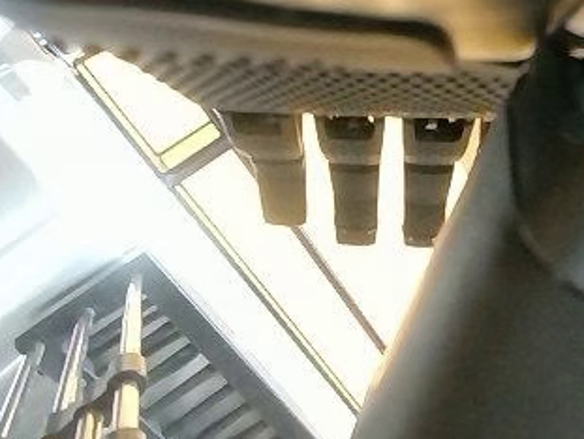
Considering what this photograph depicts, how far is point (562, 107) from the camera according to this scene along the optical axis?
0.048 m

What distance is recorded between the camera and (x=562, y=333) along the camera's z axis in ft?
0.155

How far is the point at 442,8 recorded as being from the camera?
5.3 centimetres

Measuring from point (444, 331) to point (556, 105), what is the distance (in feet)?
0.079

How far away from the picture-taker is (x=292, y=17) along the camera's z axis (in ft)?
0.192

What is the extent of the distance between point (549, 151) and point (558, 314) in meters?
0.015

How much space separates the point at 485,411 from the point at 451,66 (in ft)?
0.123

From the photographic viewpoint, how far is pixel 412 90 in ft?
0.250

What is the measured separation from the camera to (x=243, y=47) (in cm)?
6.6

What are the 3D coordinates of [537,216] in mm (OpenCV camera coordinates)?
(21, 0, 47)

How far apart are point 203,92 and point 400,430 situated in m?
0.053

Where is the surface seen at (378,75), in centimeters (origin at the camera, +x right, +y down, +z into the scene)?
(1.1, -1.7, 7.1)

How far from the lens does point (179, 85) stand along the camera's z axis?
0.267ft

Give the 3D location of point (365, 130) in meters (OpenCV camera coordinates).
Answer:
(0.016, -0.019, 0.127)

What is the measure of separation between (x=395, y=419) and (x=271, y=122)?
0.078 m

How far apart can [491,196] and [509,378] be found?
0.058 ft

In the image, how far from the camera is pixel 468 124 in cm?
11.0

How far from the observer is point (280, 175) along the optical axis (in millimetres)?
150
